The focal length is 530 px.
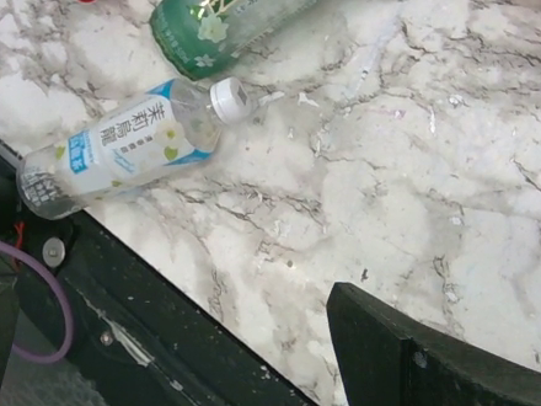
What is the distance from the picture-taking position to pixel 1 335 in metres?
0.128

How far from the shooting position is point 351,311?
133mm

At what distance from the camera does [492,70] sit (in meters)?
0.339

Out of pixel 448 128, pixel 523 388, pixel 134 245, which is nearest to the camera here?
pixel 523 388

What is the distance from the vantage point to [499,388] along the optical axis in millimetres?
80

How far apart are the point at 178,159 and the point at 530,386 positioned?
0.327m

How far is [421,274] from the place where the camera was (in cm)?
34.6

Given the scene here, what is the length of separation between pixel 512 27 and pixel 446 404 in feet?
1.002

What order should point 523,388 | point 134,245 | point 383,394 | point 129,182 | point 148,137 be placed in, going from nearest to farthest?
1. point 523,388
2. point 383,394
3. point 148,137
4. point 129,182
5. point 134,245

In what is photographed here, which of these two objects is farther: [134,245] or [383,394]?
[134,245]

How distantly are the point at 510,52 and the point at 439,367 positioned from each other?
11.53 inches

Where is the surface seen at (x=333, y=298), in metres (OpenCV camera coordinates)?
(0.017, 0.027, 0.150)

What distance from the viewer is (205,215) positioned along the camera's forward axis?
42.0 centimetres

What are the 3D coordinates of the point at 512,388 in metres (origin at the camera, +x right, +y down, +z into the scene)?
(0.034, 0.027, 0.080)

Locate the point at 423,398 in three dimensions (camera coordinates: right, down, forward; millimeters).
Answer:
(26, 33, 94)

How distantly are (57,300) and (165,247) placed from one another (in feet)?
0.440

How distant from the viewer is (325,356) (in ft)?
1.206

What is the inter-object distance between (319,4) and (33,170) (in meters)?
0.258

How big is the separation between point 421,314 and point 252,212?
0.447 feet

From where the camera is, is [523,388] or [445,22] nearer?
[523,388]

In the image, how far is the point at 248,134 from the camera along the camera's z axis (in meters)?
0.408

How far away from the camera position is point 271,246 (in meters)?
0.393

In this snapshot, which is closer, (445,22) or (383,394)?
(383,394)
